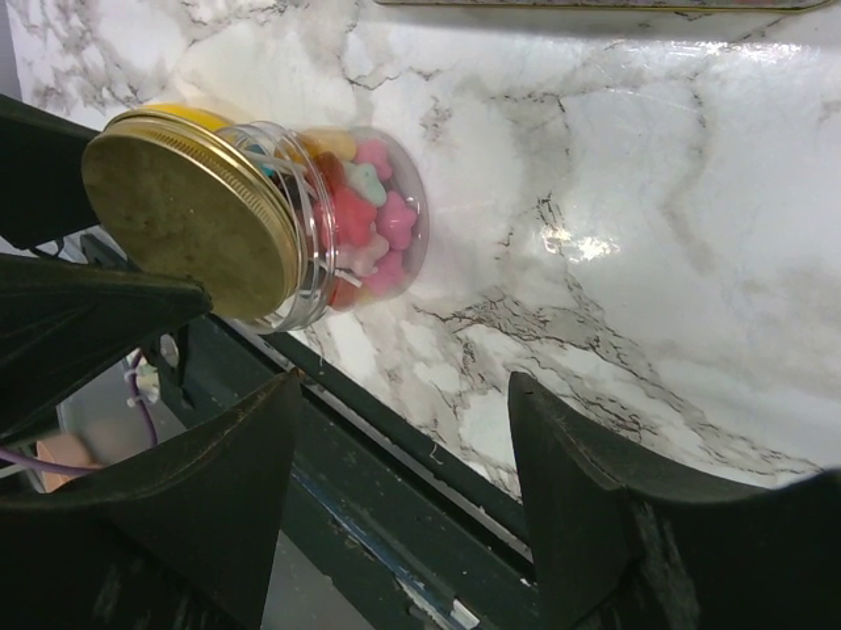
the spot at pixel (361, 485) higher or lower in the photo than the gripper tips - Lower
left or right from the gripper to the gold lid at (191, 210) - Left
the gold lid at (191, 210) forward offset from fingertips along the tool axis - 6 cm
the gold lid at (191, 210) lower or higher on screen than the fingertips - Higher
